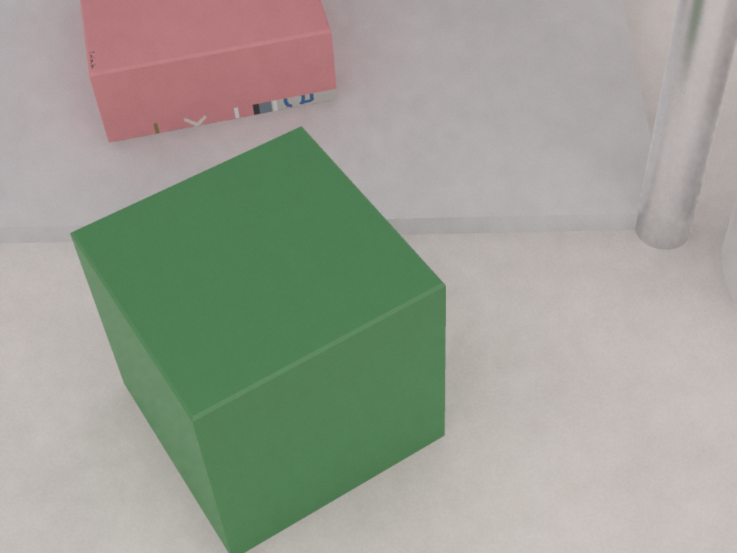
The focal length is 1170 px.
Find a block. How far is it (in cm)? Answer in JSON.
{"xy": [271, 333], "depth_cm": 25.0}
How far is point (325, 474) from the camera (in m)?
0.282
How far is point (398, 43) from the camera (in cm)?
39.7
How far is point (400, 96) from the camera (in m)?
0.380
